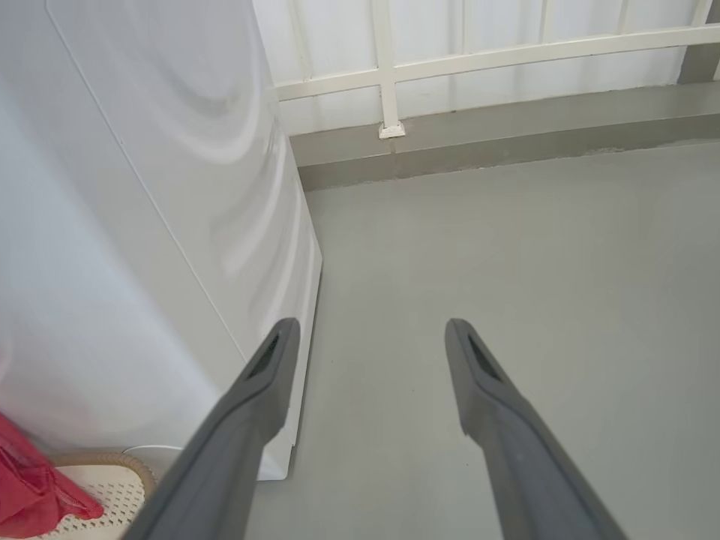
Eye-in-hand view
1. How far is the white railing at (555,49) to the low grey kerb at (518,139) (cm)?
23.0
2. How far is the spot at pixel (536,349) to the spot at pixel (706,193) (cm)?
52.5
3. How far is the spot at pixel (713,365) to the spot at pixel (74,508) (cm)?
74.7
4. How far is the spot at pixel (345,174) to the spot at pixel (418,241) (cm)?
30.1
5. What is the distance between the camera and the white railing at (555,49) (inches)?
33.3
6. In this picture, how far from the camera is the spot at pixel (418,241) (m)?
0.727
